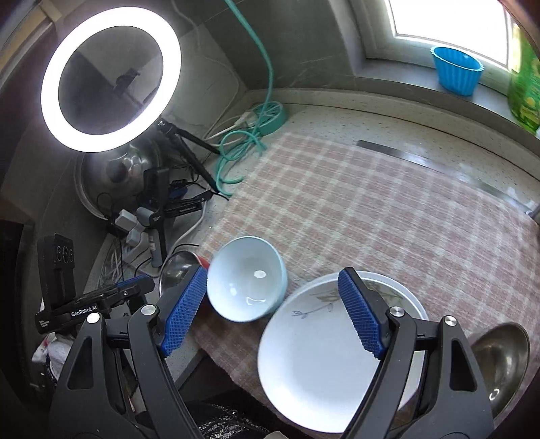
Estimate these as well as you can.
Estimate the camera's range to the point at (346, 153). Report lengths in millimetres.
337 millimetres.
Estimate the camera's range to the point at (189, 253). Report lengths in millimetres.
305 millimetres.
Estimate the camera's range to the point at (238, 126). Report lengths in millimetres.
478 millimetres.
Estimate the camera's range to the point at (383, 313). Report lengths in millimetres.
73 millimetres.
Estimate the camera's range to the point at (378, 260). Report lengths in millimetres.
237 millimetres.
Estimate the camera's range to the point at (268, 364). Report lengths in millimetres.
186 millimetres.
